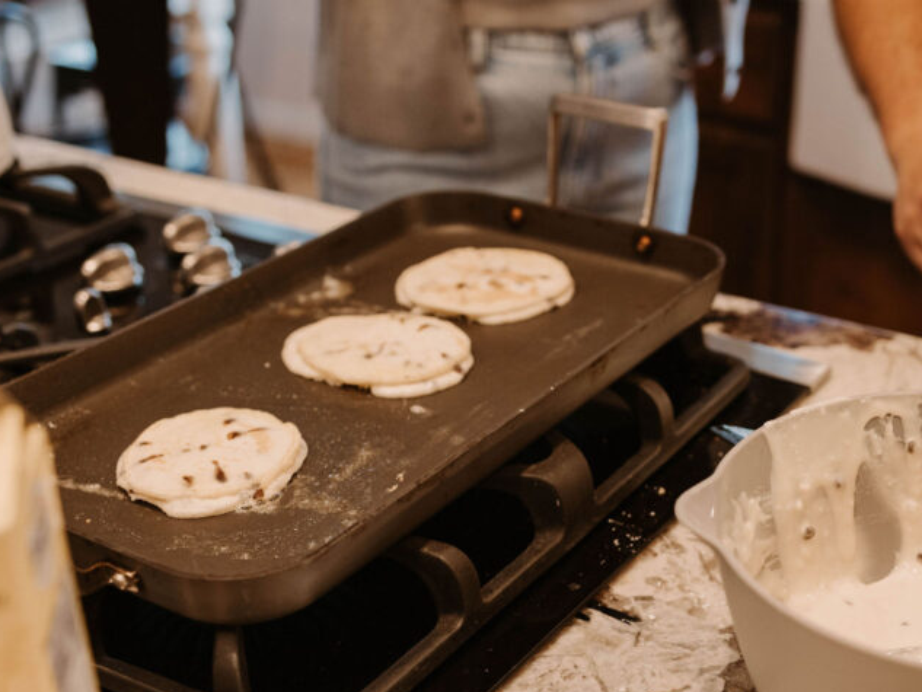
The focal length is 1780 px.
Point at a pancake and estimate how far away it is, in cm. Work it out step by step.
Position in the image: (211, 461)
Opposite edges: (115, 475), (305, 446)
Size in the image = sqrt((305 - 115)^2 + (475 - 446)^2) = 192 px
Physical size ≈ 10.0 cm
Depth = focal length * physical size / size in the image = 1780 * 10.0 / 192 = 92.7 cm
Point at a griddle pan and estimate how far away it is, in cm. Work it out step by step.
Position in the image: (347, 424)
Opposite edges: (66, 513), (711, 245)
Size in the image = sqrt((711 - 66)^2 + (513 - 245)^2) = 698 px
Physical size ≈ 39.5 cm
Depth = focal length * physical size / size in the image = 1780 * 39.5 / 698 = 100.7 cm
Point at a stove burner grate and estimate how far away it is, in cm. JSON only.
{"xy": [414, 579], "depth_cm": 93.7}
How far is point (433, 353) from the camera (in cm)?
104.1
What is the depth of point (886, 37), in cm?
127.9
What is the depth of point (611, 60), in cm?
148.9
